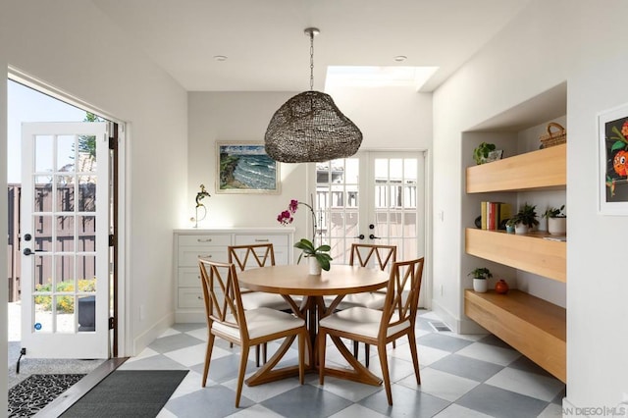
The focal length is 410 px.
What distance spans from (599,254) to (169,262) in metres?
3.77

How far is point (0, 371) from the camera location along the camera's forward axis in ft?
6.51

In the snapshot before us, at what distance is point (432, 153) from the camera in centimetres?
493

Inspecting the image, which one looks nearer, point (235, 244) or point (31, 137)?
point (31, 137)

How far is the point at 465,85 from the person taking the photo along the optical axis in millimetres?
3900

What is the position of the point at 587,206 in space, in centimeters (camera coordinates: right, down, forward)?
(147, -1, 219)

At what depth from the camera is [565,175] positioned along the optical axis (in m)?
2.48

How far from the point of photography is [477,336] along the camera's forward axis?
3.98 meters

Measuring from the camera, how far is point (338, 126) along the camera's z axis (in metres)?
2.88

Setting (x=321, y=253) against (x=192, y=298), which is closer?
(x=321, y=253)

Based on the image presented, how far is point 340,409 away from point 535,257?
168 cm

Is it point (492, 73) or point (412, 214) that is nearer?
point (492, 73)

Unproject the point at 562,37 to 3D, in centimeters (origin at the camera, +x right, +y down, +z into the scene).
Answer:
(148, -102, 242)

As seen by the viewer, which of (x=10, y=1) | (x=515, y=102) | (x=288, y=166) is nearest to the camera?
(x=10, y=1)

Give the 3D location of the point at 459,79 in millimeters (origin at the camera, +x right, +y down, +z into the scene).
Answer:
(1452, -1286, 4051)

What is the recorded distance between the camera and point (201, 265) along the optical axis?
9.30ft

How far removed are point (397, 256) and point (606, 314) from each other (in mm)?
3079

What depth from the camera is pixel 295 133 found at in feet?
9.46

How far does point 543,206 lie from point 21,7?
3.90m

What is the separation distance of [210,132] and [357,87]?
186 centimetres

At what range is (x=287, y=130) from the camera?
289 centimetres

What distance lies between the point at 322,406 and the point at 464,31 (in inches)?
115

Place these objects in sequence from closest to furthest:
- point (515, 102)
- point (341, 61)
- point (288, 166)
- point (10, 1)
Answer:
point (10, 1) → point (515, 102) → point (341, 61) → point (288, 166)
